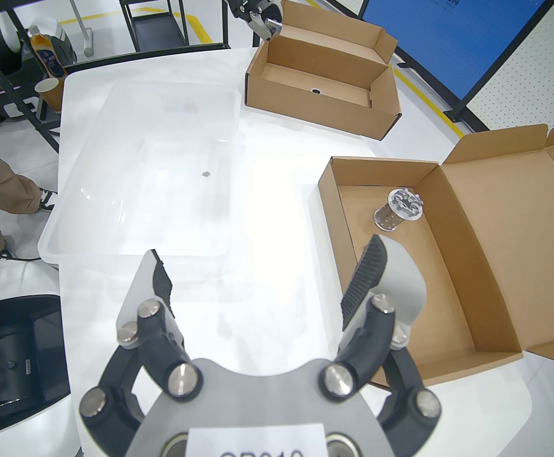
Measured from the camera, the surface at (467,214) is 12.2 in away.
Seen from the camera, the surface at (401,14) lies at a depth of 60.6 in.
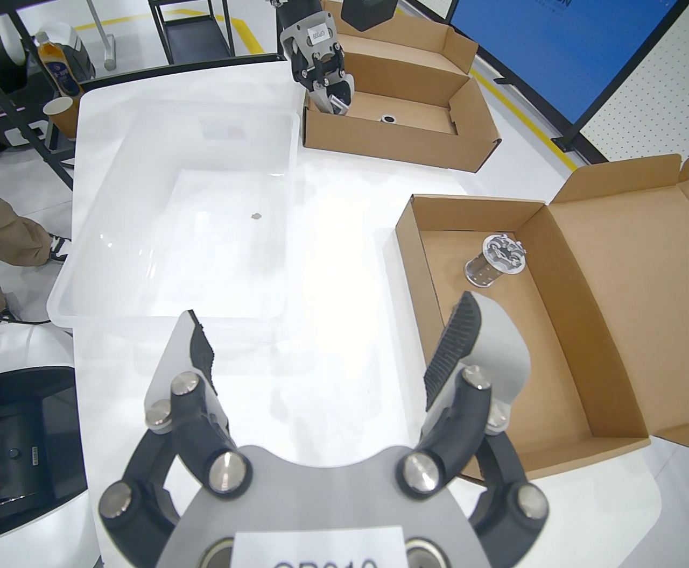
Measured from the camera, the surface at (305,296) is 12.9 in away.
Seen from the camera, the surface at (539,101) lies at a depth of 60.6 in.
